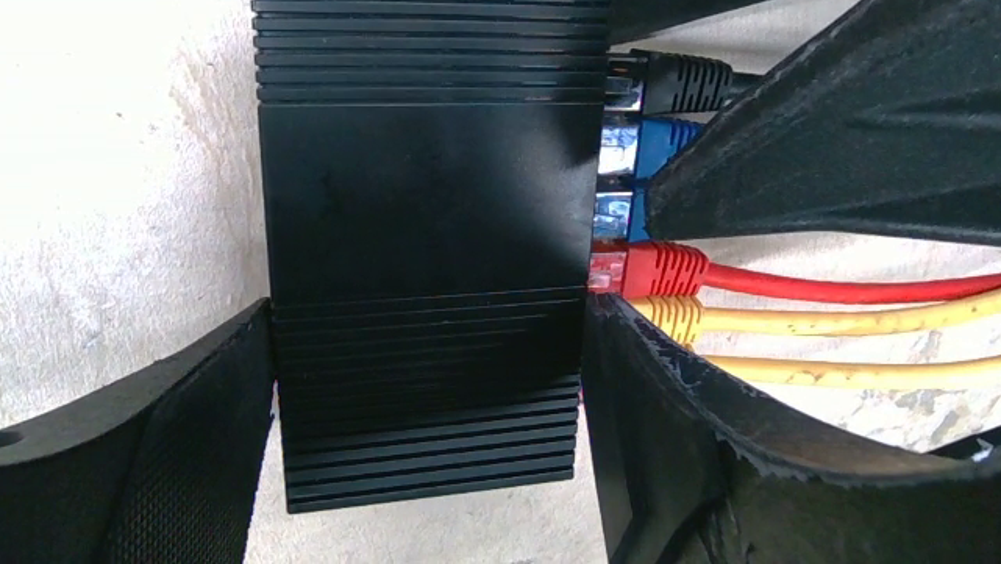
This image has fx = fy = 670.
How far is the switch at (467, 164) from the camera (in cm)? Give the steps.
Actual size ≈ 6.4 cm
Edge pixels: (263, 164), (597, 164)
Size in the image = 597 - 263 = 334 px
Depth = focal length · actual size / size in the image = 670 · 6.4 / 334 = 12.8 cm
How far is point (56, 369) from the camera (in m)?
0.15
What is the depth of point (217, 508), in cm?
9.8
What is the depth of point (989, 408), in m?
0.25
